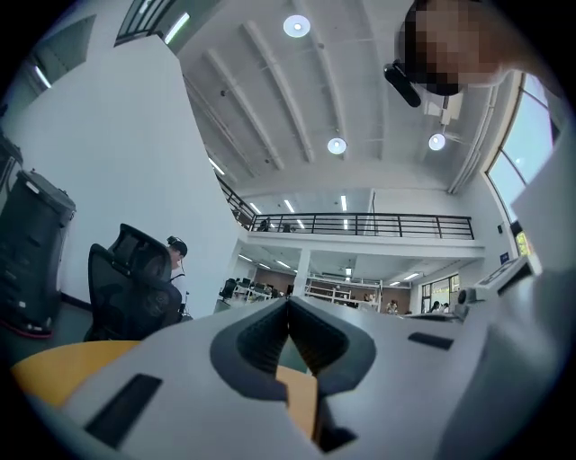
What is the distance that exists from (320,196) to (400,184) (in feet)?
10.294

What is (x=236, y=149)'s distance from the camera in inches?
187.69

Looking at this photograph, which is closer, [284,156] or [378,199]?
[378,199]

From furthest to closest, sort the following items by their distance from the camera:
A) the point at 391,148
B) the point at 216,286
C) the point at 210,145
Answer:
the point at 210,145
the point at 391,148
the point at 216,286

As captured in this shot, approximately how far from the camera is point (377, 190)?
14.108 feet

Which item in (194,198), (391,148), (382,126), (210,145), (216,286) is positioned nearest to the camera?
(194,198)

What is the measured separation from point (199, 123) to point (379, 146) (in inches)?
264.94

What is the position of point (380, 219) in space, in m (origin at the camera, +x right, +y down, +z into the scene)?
(2.860, -0.374, 3.644)

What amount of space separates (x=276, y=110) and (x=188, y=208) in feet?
14.025

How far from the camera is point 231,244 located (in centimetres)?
259.6

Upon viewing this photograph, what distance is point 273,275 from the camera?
6846 millimetres

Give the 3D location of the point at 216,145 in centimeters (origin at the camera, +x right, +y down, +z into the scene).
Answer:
(-291.8, -363.2, 481.3)

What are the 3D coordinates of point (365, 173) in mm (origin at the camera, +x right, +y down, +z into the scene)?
(2886, -2106, 4290)

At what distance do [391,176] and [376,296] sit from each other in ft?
13.231

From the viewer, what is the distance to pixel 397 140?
10.871ft

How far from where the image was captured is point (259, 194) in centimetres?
580.5

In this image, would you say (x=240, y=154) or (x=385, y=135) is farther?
(x=240, y=154)

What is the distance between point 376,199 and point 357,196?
106.1 centimetres

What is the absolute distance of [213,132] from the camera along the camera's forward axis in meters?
4.252

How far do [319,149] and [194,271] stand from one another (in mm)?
5469

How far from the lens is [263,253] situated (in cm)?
590.5

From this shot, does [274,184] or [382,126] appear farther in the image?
[274,184]

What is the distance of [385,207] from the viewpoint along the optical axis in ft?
13.103
